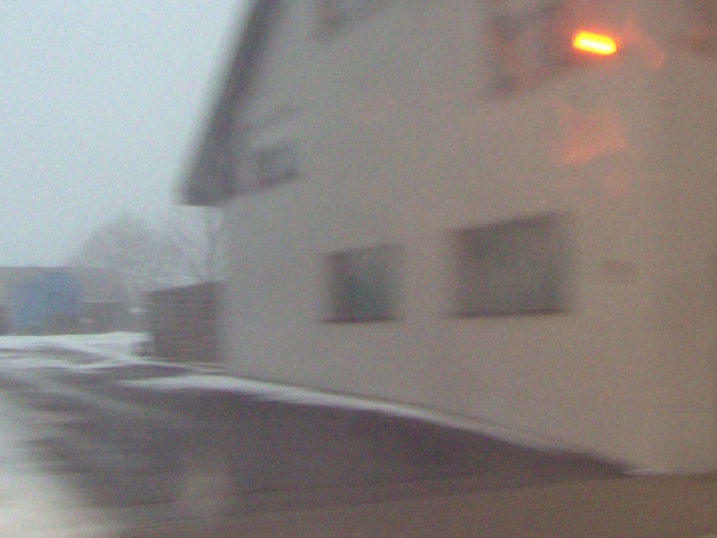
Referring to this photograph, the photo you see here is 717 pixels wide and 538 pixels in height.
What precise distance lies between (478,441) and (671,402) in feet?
7.19

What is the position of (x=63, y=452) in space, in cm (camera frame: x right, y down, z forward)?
(-305, 182, 830)

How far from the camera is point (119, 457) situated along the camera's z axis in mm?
8130

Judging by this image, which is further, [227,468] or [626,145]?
[626,145]

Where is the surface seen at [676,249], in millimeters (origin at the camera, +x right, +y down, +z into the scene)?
(3178, -184, 8729)

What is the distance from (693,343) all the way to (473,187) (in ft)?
11.0

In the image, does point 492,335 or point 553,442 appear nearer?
point 553,442

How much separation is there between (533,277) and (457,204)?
1.51m

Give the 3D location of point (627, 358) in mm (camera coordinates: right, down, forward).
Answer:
(2733, 886, 8764)

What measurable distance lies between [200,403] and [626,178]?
6.78m

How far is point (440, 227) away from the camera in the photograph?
11356mm

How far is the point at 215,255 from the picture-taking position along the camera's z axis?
57.8ft

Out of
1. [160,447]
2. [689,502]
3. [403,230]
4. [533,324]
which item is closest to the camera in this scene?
[689,502]

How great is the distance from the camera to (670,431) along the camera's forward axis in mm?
8508

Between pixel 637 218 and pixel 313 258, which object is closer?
pixel 637 218

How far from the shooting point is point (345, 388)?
526 inches

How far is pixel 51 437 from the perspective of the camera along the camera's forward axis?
9.19 metres

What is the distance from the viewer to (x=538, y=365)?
981 centimetres

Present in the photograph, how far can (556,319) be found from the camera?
31.4ft

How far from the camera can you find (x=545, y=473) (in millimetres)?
9082

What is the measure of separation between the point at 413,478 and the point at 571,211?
3454 mm

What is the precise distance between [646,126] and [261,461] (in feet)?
16.3

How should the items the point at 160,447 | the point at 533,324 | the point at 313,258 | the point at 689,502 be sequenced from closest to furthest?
the point at 689,502
the point at 160,447
the point at 533,324
the point at 313,258
